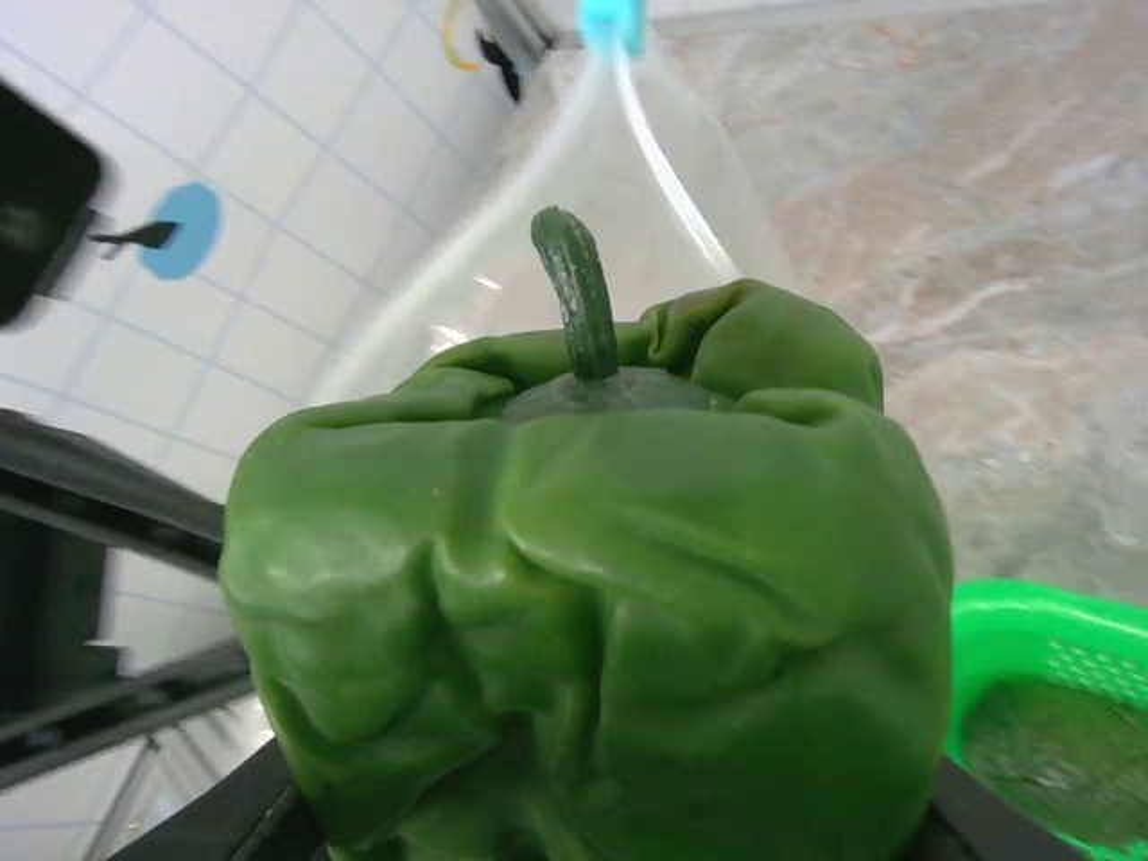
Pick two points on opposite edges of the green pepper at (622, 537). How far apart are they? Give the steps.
Actual size ≈ 7.0 cm
Endpoints: (226, 537), (947, 537)
Apparent size = 947 - 226 = 721 px
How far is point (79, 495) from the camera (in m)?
0.110
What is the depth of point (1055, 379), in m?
0.362
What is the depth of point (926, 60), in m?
0.472
